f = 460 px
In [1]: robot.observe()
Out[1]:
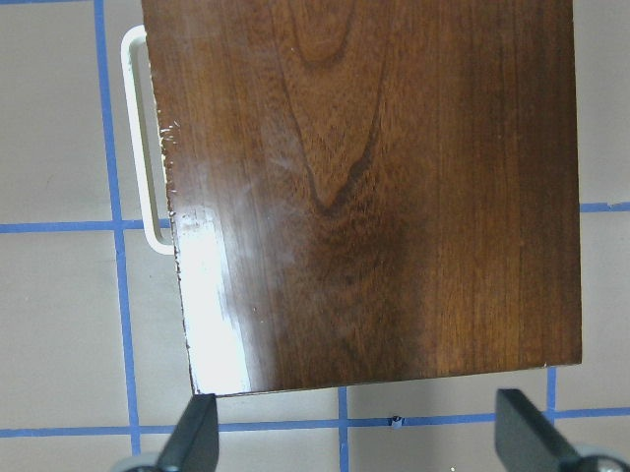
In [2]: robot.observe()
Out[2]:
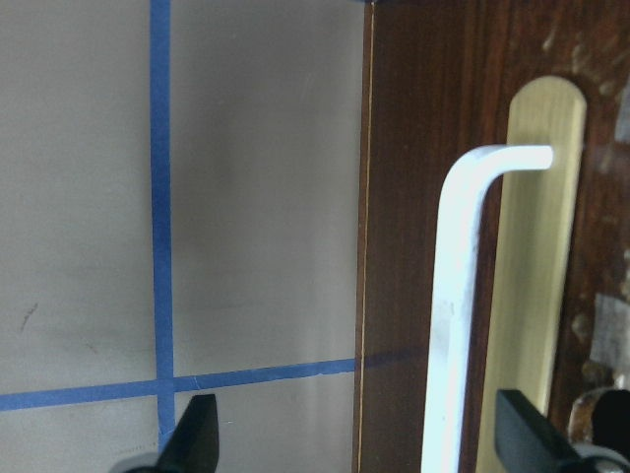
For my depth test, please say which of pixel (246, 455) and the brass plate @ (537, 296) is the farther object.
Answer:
pixel (246, 455)
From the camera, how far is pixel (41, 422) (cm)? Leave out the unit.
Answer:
26.5
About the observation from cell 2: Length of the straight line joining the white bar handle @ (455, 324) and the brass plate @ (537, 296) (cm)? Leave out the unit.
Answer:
3.0
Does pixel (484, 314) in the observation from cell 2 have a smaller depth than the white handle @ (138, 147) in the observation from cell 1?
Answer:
Yes.
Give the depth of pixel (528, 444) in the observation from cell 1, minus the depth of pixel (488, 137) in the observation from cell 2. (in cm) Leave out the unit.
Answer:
-5.3
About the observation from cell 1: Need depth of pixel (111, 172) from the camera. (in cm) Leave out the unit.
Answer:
49.8
